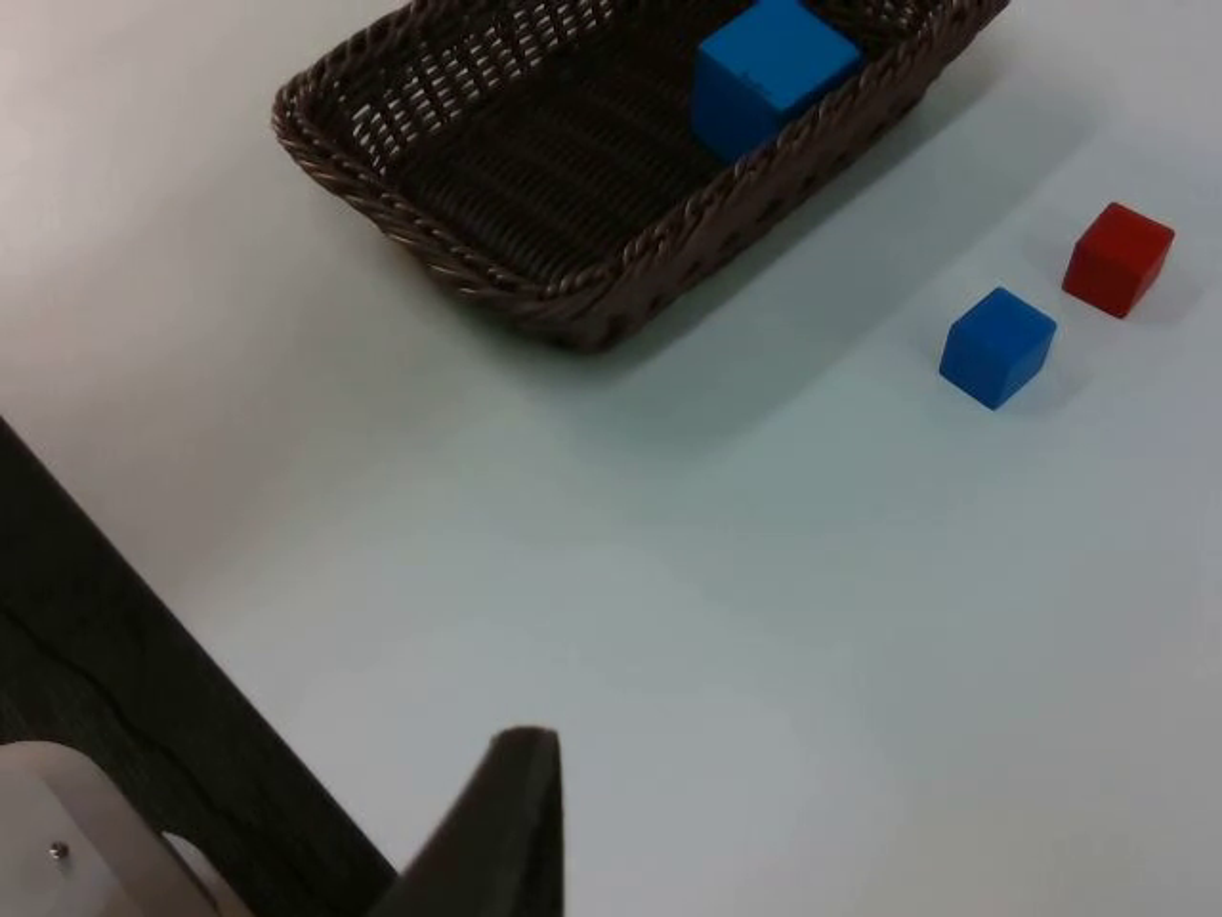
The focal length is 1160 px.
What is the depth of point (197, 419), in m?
0.47
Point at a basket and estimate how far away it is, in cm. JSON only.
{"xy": [510, 138], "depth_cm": 55.2}
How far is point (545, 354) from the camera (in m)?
0.49
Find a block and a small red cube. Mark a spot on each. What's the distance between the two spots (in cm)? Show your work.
Block: at (999, 344), depth ≈ 44.2 cm
Small red cube: at (1117, 262), depth ≈ 46.5 cm
Offset in the image plane ≈ 6.5 cm
Depth offset = 46.5 - 44.2 = 2.3 cm
Distance = √(offset in the image plane² + depth offset²) = √(6.5² + 2.3²) = 6.9 cm
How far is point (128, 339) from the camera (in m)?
0.51
